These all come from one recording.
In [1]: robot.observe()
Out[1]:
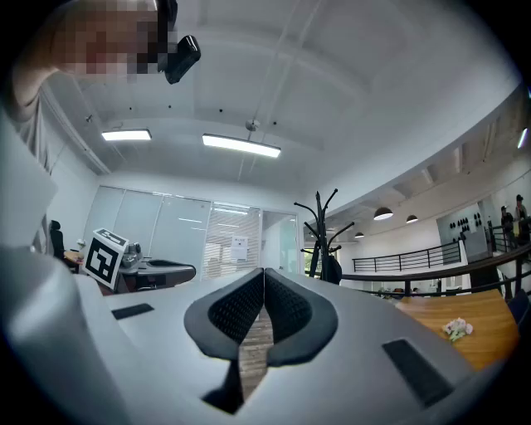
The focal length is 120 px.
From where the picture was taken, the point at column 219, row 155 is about 9.1 ft away.
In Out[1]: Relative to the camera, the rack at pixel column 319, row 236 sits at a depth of 2.4 ft.
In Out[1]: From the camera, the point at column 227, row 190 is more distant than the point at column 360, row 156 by 3.7 ft.
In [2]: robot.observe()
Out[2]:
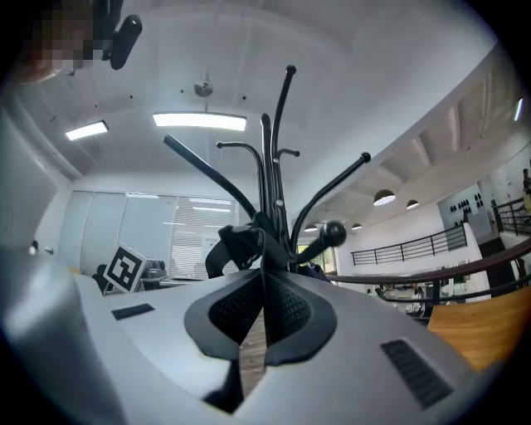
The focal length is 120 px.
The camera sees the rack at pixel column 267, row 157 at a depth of 0.8 ft.
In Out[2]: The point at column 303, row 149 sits 7.6 ft from the camera.
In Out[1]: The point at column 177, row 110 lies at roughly 5.8 ft from the camera.
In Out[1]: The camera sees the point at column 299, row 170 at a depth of 11.0 ft.
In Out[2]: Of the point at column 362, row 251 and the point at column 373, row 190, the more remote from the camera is the point at column 362, row 251.
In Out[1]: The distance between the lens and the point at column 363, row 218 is 17.5 ft.
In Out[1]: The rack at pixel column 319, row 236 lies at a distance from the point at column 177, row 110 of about 10.4 ft.
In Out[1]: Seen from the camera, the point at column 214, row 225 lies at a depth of 8.0 ft.
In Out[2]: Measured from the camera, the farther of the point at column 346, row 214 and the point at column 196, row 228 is the point at column 346, row 214.
